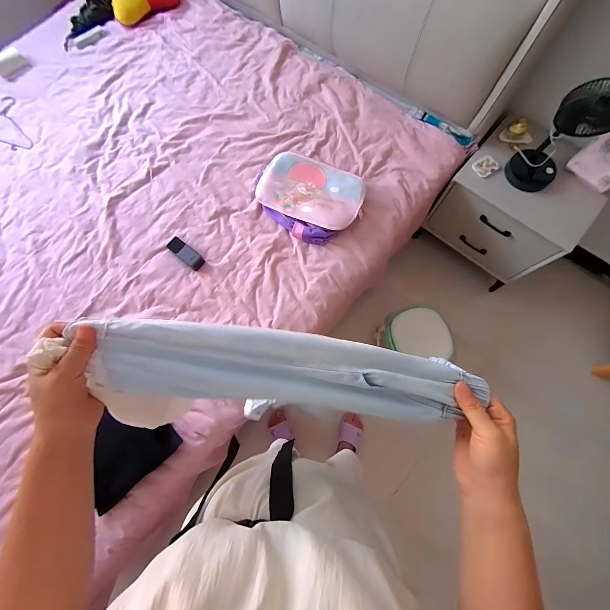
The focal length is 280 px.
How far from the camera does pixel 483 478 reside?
0.928 feet

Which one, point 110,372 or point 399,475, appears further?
point 399,475

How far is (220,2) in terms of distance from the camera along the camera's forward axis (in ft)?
4.164

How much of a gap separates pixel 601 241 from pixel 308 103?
160.6 centimetres

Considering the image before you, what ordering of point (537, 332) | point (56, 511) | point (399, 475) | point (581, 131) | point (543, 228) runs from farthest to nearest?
1. point (537, 332)
2. point (399, 475)
3. point (543, 228)
4. point (581, 131)
5. point (56, 511)

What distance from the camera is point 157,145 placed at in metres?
1.096

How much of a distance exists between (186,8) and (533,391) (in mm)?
2598

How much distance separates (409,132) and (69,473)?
1.295 metres

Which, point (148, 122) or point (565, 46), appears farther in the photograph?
point (148, 122)

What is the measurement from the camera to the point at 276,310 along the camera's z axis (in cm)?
93.8

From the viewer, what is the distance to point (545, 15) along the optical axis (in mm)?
713

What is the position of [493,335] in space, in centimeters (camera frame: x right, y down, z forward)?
(109.8, 17.9, 162.1)

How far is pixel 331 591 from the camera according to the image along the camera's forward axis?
21.5 centimetres

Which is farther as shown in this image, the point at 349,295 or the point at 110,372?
the point at 349,295

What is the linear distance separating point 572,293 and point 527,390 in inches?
22.95

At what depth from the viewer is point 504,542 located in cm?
26.3

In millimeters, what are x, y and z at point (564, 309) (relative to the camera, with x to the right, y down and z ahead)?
(1275, 23, 1366)

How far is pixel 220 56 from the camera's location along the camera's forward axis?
119.6 centimetres

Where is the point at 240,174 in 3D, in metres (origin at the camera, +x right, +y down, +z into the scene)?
(-0.245, -0.495, 1.056)

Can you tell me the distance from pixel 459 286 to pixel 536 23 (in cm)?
101.5

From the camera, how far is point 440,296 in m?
1.548

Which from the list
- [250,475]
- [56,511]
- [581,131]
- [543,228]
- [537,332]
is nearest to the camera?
[56,511]

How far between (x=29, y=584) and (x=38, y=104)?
164.8 cm
